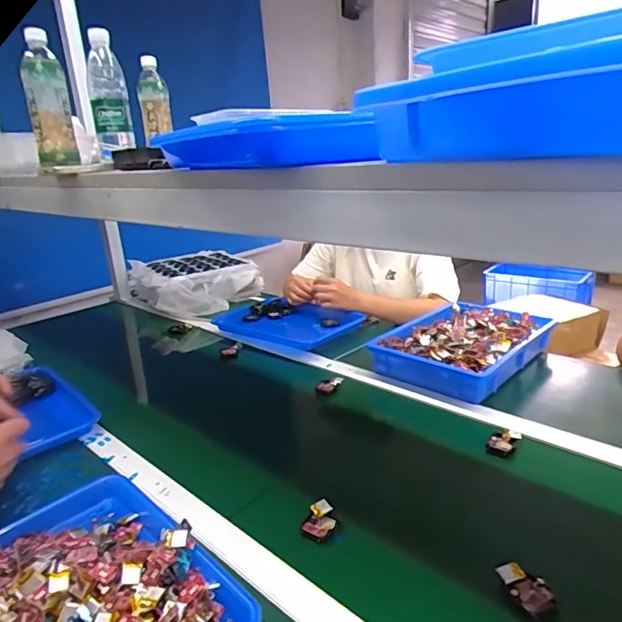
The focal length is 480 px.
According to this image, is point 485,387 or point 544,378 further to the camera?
point 544,378

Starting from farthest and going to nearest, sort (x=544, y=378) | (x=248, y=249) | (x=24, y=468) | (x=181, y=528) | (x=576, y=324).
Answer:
(x=248, y=249), (x=576, y=324), (x=544, y=378), (x=24, y=468), (x=181, y=528)

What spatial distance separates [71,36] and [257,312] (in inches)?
32.12

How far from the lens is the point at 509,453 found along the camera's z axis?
0.670 metres

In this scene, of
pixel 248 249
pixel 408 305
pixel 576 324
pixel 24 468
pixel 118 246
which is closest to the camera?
pixel 24 468

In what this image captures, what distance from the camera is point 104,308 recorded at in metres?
1.535

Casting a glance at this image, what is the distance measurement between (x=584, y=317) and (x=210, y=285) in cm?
175.7

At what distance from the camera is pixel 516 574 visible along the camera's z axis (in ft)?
1.557

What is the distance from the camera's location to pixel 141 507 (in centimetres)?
61.7

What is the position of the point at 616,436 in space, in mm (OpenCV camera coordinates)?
(476, 196, 747)

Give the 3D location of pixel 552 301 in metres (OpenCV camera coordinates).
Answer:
(1.172, -0.045, 2.323)

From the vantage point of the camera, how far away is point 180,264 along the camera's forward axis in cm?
141.5

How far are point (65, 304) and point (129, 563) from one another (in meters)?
1.550

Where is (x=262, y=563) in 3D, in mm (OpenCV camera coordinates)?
(-61, 317, 603)

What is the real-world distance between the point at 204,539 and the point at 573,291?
7.961 feet

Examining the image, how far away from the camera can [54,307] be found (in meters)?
1.832

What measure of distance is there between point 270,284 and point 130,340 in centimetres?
136.2

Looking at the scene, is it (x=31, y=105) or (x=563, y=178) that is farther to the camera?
(x=31, y=105)

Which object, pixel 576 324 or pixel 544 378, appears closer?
pixel 544 378

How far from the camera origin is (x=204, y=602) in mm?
448

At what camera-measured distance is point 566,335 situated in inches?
87.03

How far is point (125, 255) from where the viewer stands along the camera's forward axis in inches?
59.84

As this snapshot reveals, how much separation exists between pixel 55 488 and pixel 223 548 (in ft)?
0.863
